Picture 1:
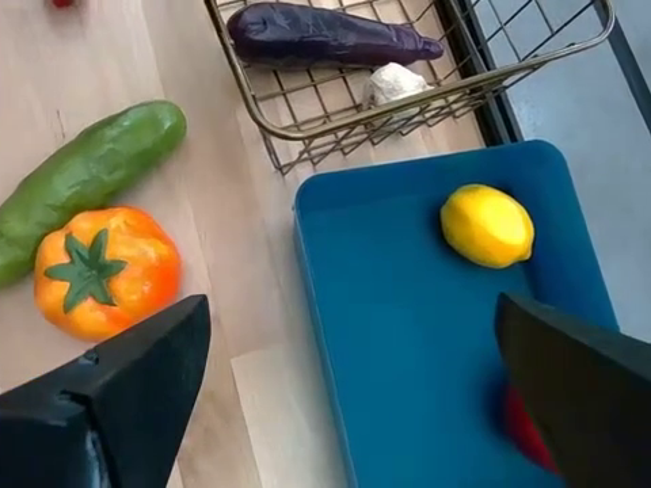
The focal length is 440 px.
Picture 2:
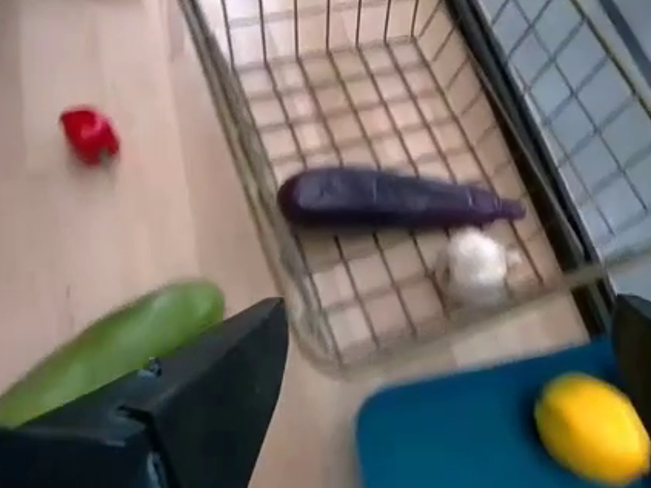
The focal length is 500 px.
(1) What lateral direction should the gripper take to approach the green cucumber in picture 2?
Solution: left
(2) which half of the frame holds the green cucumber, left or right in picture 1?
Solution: left
